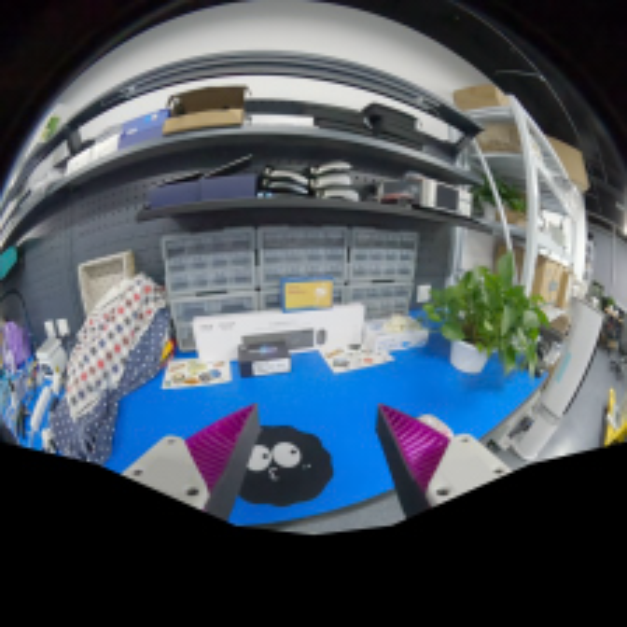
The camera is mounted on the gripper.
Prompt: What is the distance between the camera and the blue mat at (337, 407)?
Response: 551mm

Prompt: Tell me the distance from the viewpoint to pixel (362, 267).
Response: 813mm

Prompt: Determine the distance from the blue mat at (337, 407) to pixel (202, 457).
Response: 503mm

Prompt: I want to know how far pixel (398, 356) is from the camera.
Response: 761mm

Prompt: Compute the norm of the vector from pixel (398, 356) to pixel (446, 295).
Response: 252mm

